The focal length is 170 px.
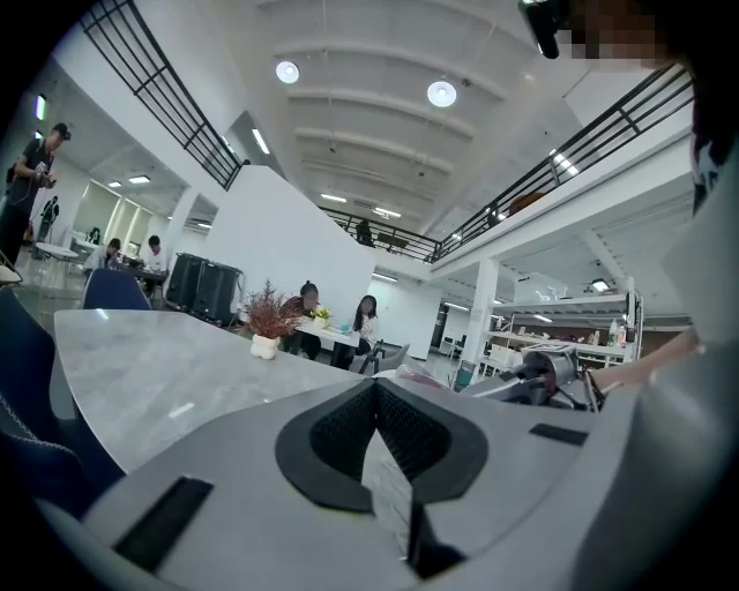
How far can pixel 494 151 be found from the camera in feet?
9.400

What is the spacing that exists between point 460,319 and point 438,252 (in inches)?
107.17

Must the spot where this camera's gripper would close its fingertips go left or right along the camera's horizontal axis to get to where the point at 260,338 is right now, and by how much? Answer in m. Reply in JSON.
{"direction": "left", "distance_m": 0.394}

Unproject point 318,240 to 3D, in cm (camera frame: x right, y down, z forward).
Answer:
(-101.3, -102.8, 319.0)

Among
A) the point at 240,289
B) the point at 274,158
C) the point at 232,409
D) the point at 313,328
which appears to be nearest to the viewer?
the point at 232,409

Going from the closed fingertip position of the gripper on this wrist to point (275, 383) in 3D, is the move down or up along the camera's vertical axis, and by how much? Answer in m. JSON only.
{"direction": "down", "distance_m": 0.201}

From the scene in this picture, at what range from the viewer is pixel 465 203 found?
17.755 feet

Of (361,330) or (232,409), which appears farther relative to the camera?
(361,330)

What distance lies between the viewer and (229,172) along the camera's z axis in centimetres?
302.3

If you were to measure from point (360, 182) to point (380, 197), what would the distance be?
1065 millimetres

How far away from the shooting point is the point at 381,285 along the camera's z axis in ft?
18.602

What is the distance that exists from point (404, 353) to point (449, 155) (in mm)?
5817

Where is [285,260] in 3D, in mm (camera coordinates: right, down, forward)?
(-1606, -642, 3072)

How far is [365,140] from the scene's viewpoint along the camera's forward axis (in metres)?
4.402

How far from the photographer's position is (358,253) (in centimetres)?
328.1

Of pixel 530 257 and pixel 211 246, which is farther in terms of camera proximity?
pixel 211 246

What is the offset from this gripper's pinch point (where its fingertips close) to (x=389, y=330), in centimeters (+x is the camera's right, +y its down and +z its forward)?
(59.3, 112.8, 544.9)

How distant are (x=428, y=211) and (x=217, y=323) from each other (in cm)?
781.6

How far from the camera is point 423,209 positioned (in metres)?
6.911

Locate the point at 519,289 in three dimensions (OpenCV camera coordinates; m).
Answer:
(1.776, -0.062, 1.734)

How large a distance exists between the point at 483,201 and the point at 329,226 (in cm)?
535.4

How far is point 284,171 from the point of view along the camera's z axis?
4.920 metres

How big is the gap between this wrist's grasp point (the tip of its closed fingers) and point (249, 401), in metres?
0.394

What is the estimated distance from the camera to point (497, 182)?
13.364ft

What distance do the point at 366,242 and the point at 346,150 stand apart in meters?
3.397

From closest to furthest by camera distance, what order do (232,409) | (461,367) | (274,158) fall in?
(232,409) < (461,367) < (274,158)

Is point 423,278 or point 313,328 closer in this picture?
point 313,328
